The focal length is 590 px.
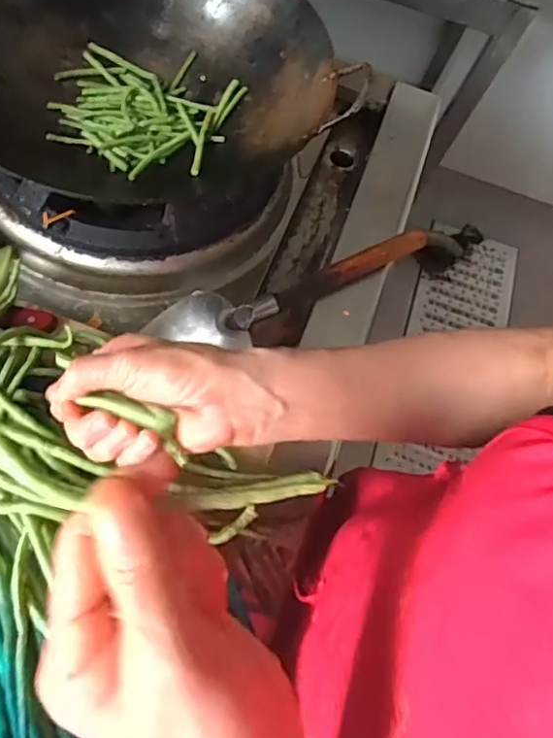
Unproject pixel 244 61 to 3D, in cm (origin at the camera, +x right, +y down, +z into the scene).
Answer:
(-3.8, -38.2, 67.0)

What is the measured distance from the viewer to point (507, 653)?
0.224 m

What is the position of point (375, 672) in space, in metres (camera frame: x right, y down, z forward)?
(0.042, 0.130, 0.318)

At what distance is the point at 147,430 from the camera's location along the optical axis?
0.368 metres

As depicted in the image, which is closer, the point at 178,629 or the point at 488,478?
the point at 178,629

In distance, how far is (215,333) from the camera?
0.586 m

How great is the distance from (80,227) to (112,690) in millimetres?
467

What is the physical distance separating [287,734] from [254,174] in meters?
0.489

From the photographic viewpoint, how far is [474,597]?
0.243 m

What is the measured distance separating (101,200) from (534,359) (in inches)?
16.85

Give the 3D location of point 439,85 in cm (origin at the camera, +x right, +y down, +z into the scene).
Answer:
(39.8, -69.8, 138.6)

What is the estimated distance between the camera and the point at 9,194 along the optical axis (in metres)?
0.581

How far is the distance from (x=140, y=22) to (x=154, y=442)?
0.575 meters

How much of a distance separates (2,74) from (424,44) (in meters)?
1.076

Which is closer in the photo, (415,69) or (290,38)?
(290,38)

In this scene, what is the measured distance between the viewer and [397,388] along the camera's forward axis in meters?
0.400

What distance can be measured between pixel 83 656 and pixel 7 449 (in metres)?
0.242

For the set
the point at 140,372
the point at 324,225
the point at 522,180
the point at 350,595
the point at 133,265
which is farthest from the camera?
the point at 522,180

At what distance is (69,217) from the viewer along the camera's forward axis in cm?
58.5

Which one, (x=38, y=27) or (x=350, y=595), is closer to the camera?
(x=350, y=595)

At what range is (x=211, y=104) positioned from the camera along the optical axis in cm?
67.6

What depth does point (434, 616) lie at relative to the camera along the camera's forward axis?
267 millimetres

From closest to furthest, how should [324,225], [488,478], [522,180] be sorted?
[488,478] → [324,225] → [522,180]
